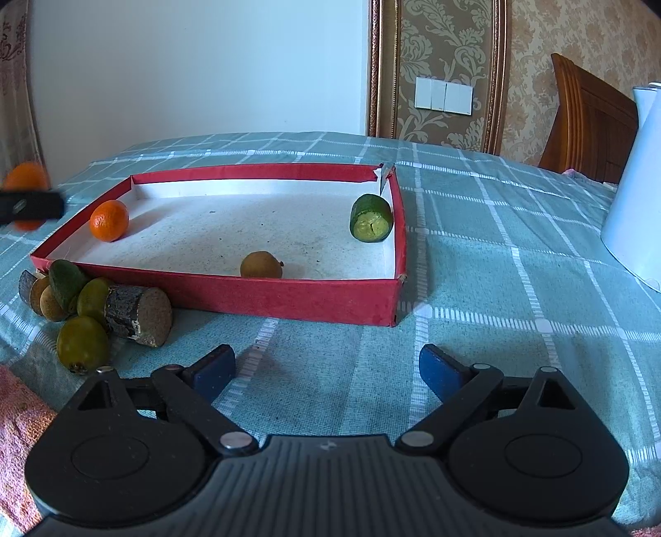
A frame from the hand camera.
how wide is the cut green fruit located at x=370, y=224, more than 2 in?

no

The tray located at x=196, y=220 vs the small brown fruit located at x=258, y=263, which is nearer the lens?

the small brown fruit

